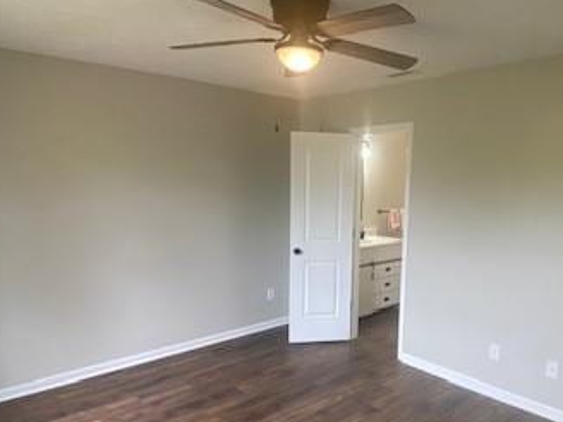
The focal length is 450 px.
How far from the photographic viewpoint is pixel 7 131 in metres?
3.27

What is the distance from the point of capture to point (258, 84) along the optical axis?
13.6ft

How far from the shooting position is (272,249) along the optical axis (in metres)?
4.68

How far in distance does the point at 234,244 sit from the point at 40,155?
175cm

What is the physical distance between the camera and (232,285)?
442 cm

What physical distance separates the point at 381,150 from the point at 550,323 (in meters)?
3.71

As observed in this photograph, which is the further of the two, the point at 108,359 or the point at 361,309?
the point at 361,309

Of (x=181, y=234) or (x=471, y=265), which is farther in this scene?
(x=181, y=234)

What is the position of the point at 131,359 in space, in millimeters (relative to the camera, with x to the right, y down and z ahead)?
(-1226, 1259, 3834)

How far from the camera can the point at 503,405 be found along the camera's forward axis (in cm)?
296

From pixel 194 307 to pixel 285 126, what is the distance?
6.64 ft

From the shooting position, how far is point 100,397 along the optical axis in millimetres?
3311

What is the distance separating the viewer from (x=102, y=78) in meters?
3.59

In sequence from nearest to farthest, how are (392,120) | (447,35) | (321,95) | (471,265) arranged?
(447,35) < (471,265) < (392,120) < (321,95)

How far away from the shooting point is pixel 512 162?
9.71 ft

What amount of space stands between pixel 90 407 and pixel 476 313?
9.34 feet

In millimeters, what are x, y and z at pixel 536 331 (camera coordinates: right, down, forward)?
(1763, 835, 2839)

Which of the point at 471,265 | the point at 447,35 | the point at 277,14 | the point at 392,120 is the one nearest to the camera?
the point at 277,14

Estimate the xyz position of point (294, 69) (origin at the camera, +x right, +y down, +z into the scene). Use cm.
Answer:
(8, -64, 210)

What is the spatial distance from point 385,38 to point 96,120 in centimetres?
221

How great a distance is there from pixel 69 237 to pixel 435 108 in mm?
2942

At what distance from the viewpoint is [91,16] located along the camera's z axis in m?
2.56

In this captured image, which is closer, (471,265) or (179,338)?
(471,265)
